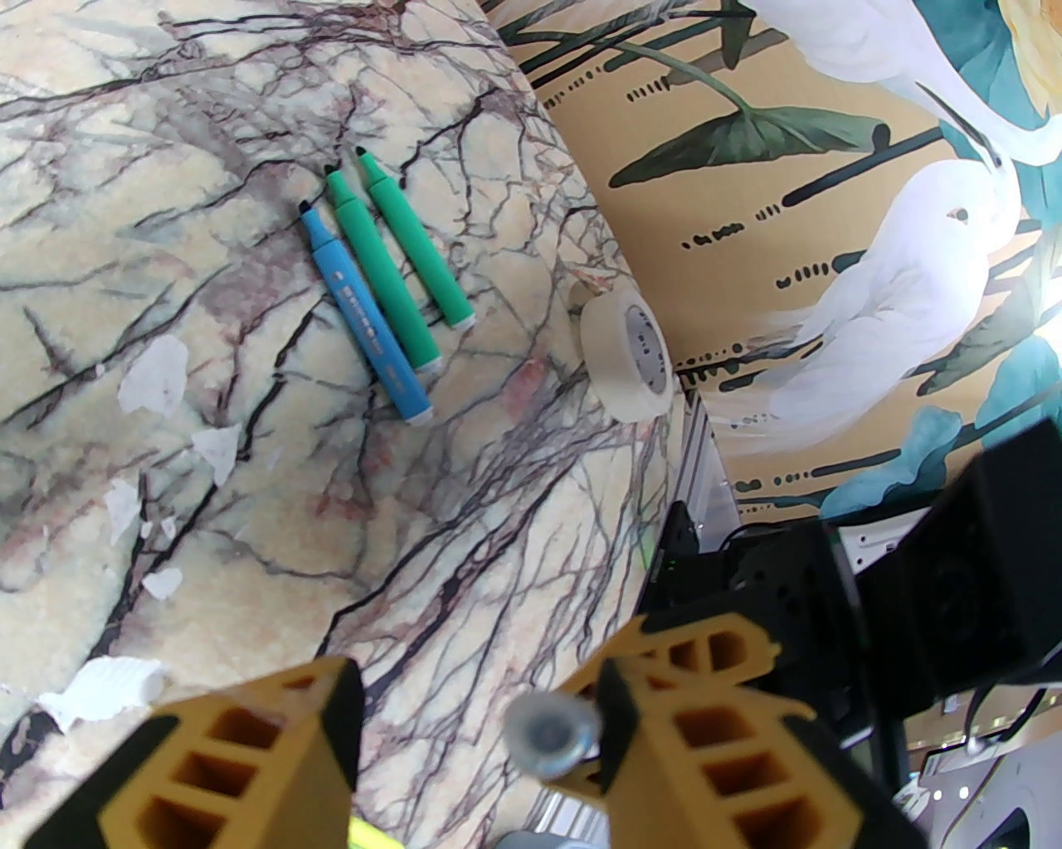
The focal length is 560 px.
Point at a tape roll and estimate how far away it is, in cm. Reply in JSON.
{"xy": [625, 349], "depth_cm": 43.2}
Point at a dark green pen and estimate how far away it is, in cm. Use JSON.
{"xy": [385, 192], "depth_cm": 28.6}
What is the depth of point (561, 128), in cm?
59.9
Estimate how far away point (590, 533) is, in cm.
39.2
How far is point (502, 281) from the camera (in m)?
0.377
